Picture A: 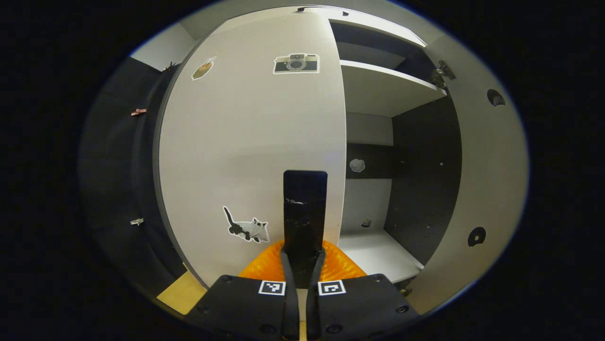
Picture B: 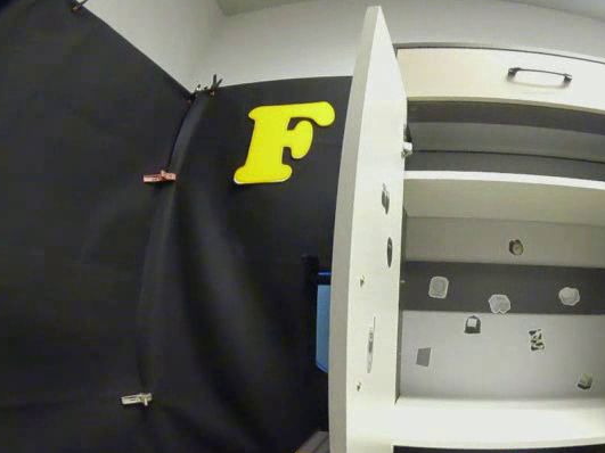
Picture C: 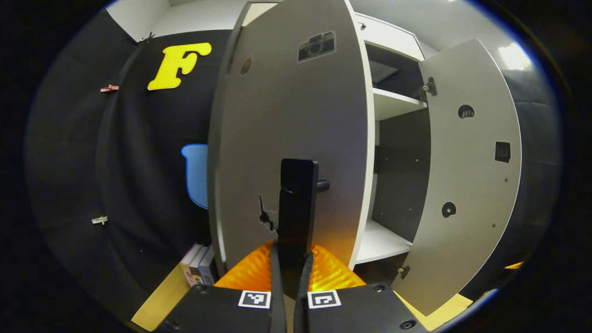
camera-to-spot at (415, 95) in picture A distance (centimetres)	20
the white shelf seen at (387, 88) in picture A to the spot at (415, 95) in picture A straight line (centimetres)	7
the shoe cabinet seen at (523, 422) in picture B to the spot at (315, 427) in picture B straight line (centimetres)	56
